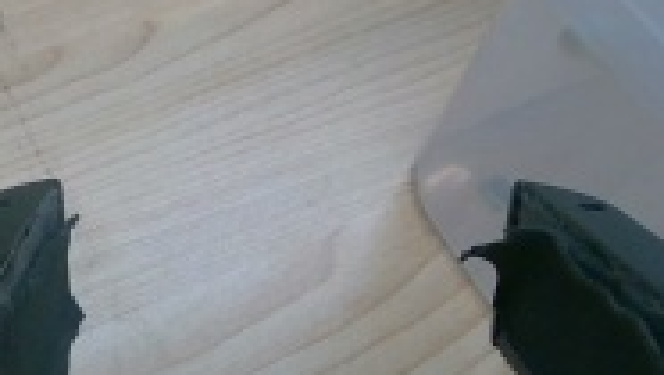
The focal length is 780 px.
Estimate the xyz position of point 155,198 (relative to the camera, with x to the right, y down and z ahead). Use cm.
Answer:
(-5.3, 0.3, 22.8)

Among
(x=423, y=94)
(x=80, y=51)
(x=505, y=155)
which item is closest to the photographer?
(x=505, y=155)

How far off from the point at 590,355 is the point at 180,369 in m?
0.133

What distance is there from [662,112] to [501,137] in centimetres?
5.3

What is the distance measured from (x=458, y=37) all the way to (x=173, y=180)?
123mm

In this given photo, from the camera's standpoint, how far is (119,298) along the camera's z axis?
20.8 centimetres

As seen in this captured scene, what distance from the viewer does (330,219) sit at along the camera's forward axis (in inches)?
9.41

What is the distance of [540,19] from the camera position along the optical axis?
0.597 ft

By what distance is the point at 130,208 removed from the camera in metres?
0.224

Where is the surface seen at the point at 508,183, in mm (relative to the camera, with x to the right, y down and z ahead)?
(45, -1, 211)

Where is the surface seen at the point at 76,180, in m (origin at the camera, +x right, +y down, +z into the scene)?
(-0.076, -0.002, 0.225)

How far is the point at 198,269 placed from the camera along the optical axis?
0.219 metres

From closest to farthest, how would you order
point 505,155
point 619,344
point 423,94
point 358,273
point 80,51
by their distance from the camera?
point 619,344
point 505,155
point 358,273
point 80,51
point 423,94

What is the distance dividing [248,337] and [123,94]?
3.57 inches

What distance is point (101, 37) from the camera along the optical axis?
10.09 inches

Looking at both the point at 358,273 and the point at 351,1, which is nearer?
the point at 358,273

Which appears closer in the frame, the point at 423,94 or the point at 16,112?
the point at 16,112

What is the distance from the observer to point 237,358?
0.208 metres

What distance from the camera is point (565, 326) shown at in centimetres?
9.8

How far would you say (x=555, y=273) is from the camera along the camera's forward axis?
10.1 cm

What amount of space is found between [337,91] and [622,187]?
0.367 feet

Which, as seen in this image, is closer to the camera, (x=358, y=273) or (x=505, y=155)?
(x=505, y=155)

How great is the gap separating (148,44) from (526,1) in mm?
128
